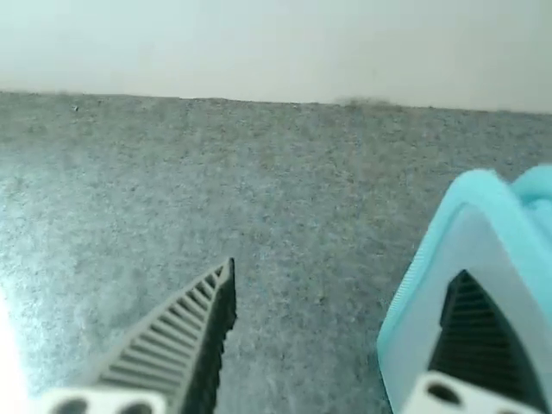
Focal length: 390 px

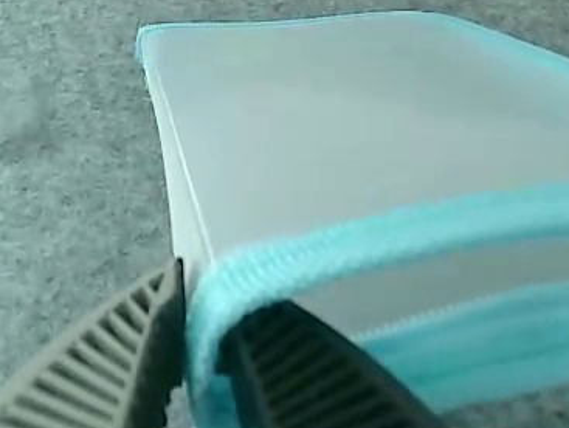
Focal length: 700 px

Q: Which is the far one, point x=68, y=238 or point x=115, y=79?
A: It would be point x=115, y=79.
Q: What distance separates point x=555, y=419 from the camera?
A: 22.0 cm from the camera.
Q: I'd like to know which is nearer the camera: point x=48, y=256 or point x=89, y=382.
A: The nearer one is point x=89, y=382.
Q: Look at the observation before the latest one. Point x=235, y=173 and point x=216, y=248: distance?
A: Straight line: 8.0 cm.
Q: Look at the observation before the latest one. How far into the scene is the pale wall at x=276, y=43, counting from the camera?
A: About 40.2 cm from the camera.
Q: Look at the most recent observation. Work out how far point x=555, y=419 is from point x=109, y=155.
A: Straight line: 17.4 cm.
